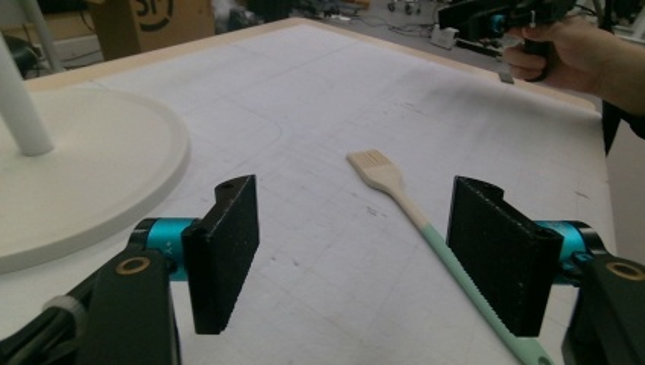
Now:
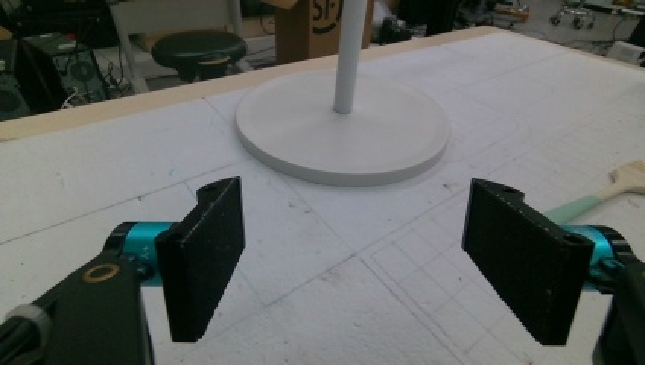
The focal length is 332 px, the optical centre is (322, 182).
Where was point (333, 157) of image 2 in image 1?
out of view
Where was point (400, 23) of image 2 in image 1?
[248, 15]
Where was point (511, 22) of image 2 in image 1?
[355, 9]
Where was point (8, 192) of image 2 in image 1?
out of view
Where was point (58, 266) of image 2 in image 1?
out of view
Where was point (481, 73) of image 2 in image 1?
[263, 73]
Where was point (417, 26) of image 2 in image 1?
[267, 17]
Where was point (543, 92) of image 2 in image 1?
[323, 88]
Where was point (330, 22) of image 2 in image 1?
[161, 17]
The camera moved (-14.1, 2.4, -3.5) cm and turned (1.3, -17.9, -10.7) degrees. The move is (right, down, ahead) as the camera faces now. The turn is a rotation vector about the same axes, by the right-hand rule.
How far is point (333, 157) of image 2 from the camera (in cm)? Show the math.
Same point in image 1: out of view, so can't triangulate
Depth ≈ 27.2 cm
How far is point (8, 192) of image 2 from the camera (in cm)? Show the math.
Same point in image 1: out of view, so can't triangulate
Depth ≈ 23.7 cm
